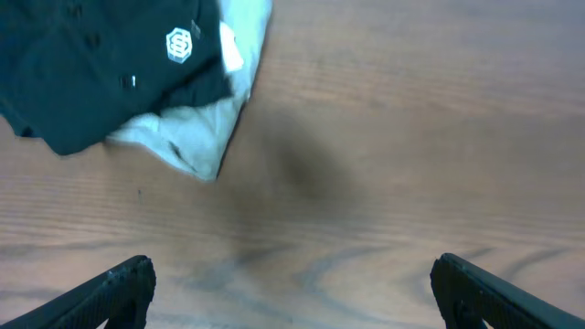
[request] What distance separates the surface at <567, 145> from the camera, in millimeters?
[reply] 384 millimeters
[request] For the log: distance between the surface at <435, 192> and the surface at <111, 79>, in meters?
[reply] 0.347 meters
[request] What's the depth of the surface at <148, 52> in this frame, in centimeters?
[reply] 25.1 centimeters
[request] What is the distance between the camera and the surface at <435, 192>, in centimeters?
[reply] 34.5 centimeters
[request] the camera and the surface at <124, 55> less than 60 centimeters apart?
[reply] yes
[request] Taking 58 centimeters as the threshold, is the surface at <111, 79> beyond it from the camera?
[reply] no
